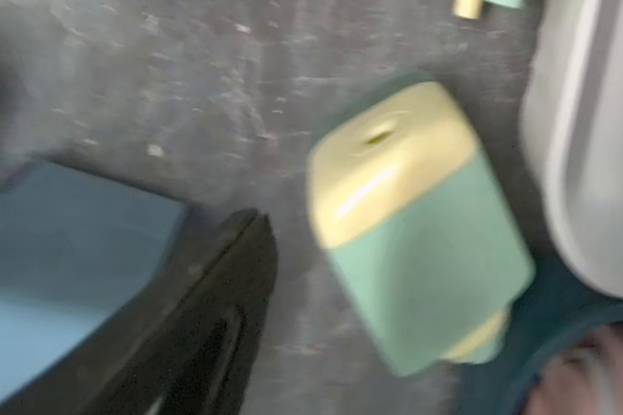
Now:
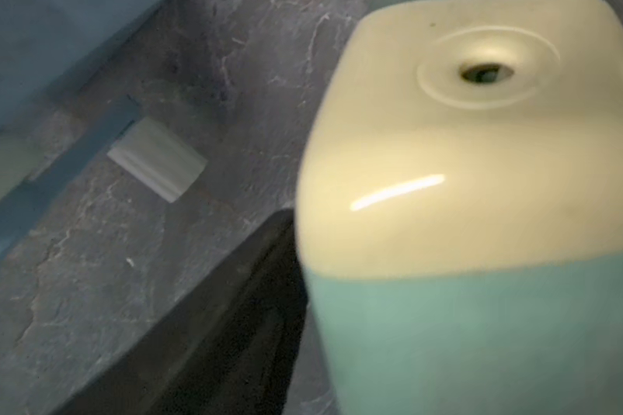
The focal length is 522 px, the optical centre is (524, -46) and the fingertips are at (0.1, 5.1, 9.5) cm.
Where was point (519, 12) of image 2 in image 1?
[388, 106]
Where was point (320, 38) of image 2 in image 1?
[286, 190]
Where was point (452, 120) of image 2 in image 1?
[373, 163]
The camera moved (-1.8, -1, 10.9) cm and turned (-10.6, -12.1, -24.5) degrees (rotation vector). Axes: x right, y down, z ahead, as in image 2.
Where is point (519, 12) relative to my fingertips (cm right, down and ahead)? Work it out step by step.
Same point in image 1: (388, 106)
Lens distortion: small, but non-square pixels can throw off triangulation
Estimated depth ≈ 10.0 cm
Right of the camera = (x − centre x) × depth ÷ focal length = (519 − 524) × 10.0 ÷ 522 = -0.1 cm
Down from the camera = (y − centre y) × depth ÷ focal length = (12 − (-46)) × 10.0 ÷ 522 = 1.1 cm
Offset = (right, down, depth) − fingertips = (-0.1, 1.1, 10.0) − (0.1, 5.1, 9.5) = (-0.2, -4.0, 0.5) cm
Between the fingers? no
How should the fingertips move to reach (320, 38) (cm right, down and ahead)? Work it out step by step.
Same point in image 1: (286, 190)
Lens distortion: small, but non-square pixels can throw off triangulation
Estimated depth ≈ 14.3 cm
Right of the camera ≈ -5.6 cm
Down from the camera ≈ 2.1 cm
Offset = (right, down, depth) − fingertips = (-5.6, 2.1, 14.3) − (0.1, 5.1, 9.5) = (-5.7, -3.0, 4.8) cm
Between the fingers? no
